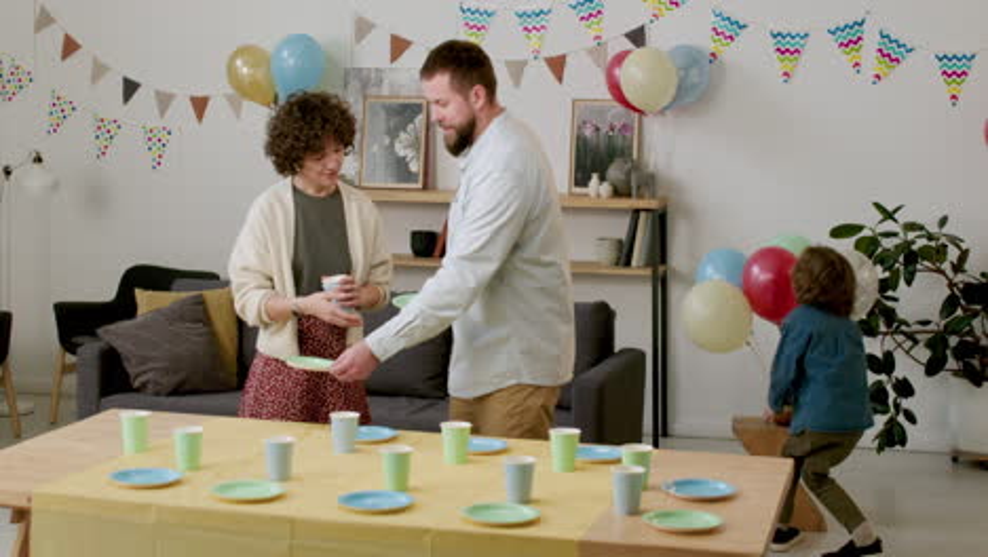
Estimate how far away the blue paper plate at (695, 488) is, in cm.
252.1
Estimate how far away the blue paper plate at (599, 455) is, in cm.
277.1
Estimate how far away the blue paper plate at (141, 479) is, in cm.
253.3
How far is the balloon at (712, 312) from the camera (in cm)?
506.2
